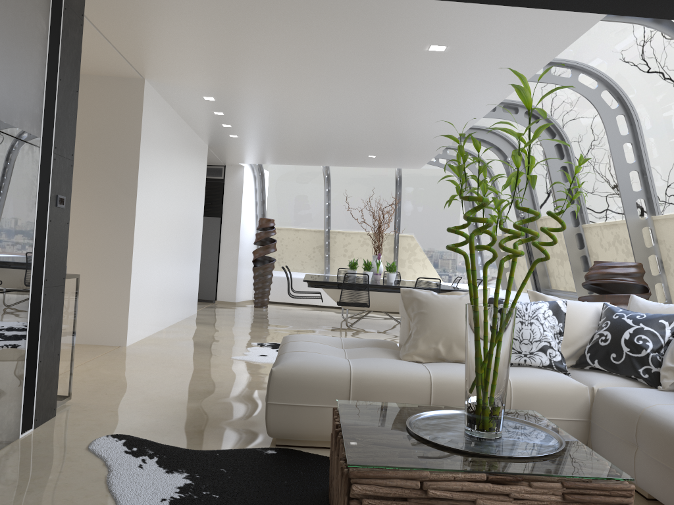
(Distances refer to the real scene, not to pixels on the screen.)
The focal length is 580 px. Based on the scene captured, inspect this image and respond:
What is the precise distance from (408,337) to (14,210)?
2.42m

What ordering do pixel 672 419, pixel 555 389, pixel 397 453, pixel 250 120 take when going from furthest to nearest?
pixel 250 120
pixel 555 389
pixel 672 419
pixel 397 453

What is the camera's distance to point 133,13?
4558mm

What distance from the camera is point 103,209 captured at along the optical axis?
6.28m

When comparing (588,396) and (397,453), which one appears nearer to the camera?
(397,453)

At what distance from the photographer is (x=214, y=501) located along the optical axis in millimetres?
2514

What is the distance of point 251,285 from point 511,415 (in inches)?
421

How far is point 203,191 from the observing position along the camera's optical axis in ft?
32.6

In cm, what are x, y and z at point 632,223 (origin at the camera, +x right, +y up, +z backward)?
(304, 30, -599)

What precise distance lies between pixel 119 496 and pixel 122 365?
2961mm

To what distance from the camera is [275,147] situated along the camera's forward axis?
9.85 m

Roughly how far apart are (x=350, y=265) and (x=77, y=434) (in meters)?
6.98

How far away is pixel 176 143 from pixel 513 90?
443 centimetres

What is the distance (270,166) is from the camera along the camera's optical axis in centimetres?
1282

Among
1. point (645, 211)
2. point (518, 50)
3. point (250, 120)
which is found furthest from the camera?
point (250, 120)

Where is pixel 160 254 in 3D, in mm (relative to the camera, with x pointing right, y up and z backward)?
(-2248, -21, -7453)

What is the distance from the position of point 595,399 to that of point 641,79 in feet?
12.0

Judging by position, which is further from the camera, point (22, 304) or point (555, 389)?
point (555, 389)

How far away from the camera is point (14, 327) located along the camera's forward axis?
9.96 ft

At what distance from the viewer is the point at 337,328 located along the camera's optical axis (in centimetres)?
919

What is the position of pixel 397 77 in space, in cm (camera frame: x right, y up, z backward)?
(60, 171, -572)

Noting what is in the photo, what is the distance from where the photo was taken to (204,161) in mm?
9881

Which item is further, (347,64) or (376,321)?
(376,321)
